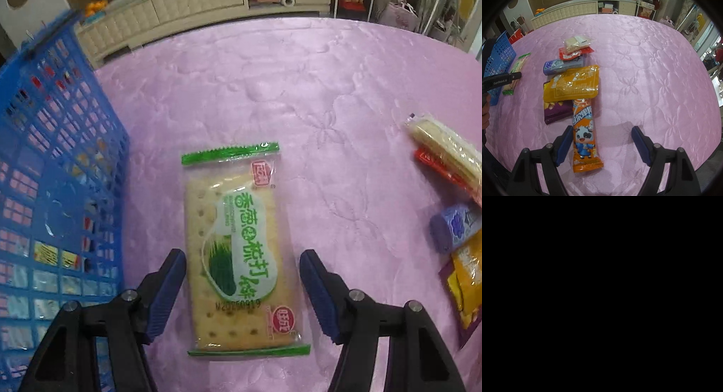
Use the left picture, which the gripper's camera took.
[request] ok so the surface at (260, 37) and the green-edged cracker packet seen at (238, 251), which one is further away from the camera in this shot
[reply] The surface at (260, 37) is further.
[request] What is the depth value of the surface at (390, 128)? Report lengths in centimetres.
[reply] Maybe 13.8 centimetres.
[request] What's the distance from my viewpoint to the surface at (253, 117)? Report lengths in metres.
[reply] Close to 0.154 metres.
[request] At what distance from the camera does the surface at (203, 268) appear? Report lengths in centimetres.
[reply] Close to 11.2 centimetres.
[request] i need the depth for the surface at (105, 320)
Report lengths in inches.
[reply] The camera is 2.4 inches from the surface at (105, 320).
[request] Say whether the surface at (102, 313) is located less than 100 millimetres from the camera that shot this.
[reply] Yes
